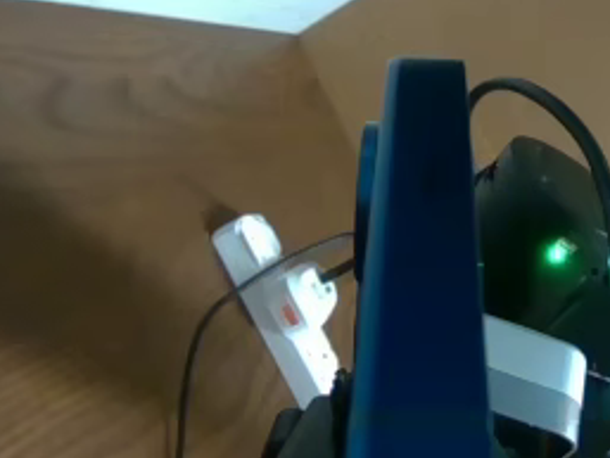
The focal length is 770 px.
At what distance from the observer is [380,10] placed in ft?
3.253

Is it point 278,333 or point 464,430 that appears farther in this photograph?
point 278,333

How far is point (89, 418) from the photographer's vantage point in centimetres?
46.5

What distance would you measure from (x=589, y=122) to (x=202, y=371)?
587 mm

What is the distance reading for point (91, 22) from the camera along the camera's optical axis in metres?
0.646

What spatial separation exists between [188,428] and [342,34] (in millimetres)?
640

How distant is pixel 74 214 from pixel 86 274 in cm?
4.3

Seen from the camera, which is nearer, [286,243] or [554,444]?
[554,444]

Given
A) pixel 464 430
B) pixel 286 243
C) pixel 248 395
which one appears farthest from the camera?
pixel 286 243

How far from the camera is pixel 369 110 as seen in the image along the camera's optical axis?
3.396 feet

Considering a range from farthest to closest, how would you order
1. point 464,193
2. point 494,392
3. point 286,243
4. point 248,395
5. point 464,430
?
point 286,243 > point 248,395 > point 494,392 > point 464,193 > point 464,430

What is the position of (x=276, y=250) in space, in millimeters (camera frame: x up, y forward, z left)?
(-17, 674, 22)

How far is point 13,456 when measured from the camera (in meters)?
0.413

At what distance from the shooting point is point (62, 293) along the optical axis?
489 millimetres

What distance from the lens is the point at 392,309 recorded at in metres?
0.079

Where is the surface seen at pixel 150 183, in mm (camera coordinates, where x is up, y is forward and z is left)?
(36, 617, 117)

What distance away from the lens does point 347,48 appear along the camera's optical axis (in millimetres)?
1023

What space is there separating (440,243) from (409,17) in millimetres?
942

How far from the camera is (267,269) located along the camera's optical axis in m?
0.650

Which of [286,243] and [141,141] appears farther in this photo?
[286,243]

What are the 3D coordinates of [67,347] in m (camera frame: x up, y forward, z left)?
(-0.068, 0.474, 0.135)

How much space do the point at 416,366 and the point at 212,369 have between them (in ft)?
1.699

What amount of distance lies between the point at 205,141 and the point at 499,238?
1.654ft
